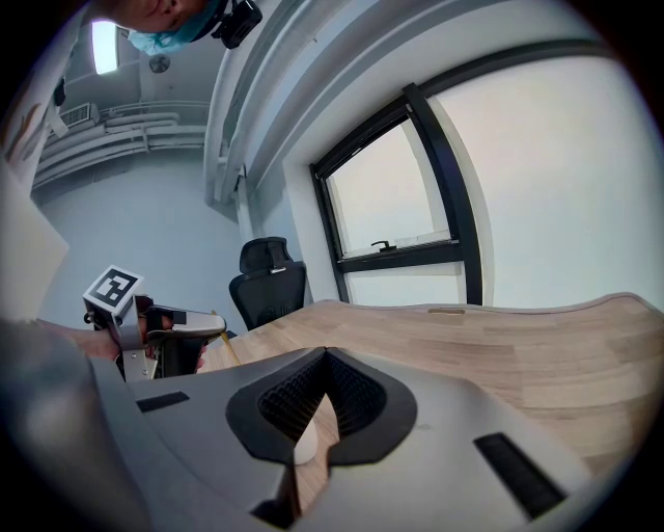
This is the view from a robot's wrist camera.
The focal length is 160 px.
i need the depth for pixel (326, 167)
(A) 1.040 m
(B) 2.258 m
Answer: A
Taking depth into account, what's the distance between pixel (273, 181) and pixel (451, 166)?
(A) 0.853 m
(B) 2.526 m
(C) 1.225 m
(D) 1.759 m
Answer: C
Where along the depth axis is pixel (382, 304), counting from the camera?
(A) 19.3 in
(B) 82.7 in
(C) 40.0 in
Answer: C
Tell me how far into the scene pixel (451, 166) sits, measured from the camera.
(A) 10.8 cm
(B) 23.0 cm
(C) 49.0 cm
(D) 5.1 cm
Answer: C
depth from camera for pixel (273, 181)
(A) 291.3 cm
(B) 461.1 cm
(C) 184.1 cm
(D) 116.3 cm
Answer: D
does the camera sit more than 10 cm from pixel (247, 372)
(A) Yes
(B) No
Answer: B
